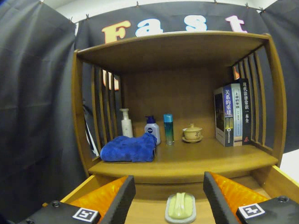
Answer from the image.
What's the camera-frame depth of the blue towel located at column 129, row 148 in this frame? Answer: approx. 44.9 cm
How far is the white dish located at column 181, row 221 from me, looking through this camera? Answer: approx. 24.3 cm
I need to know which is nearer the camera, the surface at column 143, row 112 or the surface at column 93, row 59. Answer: the surface at column 93, row 59
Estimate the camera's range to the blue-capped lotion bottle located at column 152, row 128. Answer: approx. 64.9 cm
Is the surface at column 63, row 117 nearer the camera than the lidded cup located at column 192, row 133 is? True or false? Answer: false
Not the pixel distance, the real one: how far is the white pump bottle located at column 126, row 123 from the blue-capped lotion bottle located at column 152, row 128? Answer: approx. 12.2 cm
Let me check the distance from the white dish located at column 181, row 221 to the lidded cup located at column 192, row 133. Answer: approx. 42.6 cm
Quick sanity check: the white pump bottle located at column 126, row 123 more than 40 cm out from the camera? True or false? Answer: true
